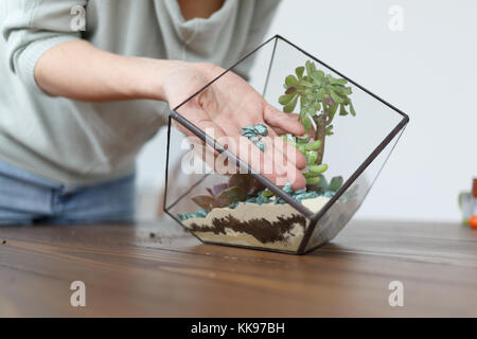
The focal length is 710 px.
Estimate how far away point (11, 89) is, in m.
0.925
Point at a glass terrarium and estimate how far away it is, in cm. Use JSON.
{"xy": [323, 148], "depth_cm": 62.5}
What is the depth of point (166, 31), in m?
0.869
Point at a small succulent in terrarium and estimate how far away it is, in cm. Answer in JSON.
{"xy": [315, 112], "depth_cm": 63.4}
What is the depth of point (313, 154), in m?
0.622
